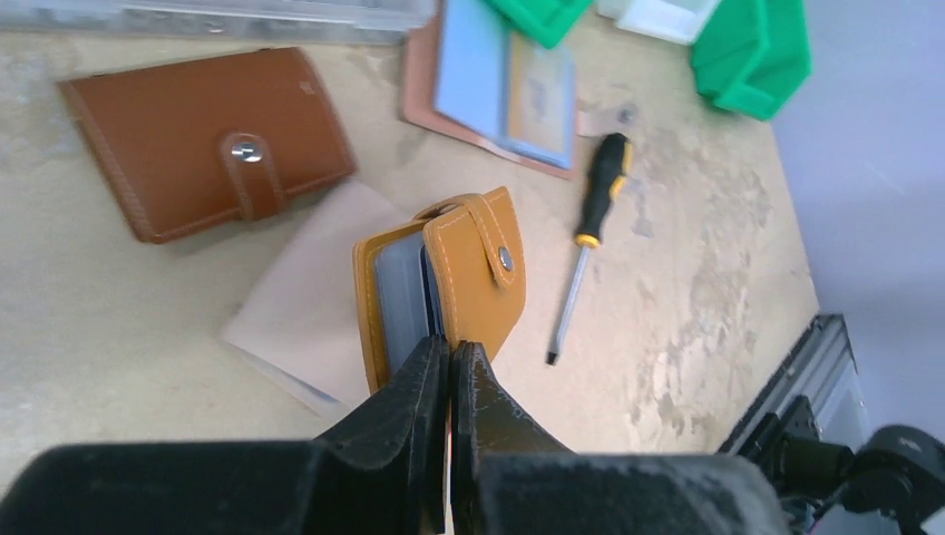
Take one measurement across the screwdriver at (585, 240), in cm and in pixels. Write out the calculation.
True span ≈ 19.3 cm
Edges: (546, 359), (621, 134)
Span in the image = sqrt((621 - 546)^2 + (359 - 134)^2) = 237 px
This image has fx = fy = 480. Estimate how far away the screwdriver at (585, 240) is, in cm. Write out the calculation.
Depth = focal length * true span / span in the image = 480 * 19.3 / 237 = 39.1 cm
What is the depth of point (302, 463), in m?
0.033
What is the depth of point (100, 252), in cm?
20.5
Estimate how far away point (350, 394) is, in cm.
24.2
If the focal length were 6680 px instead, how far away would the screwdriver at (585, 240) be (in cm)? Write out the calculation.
Depth = focal length * true span / span in the image = 6680 * 19.3 / 237 = 544.0 cm
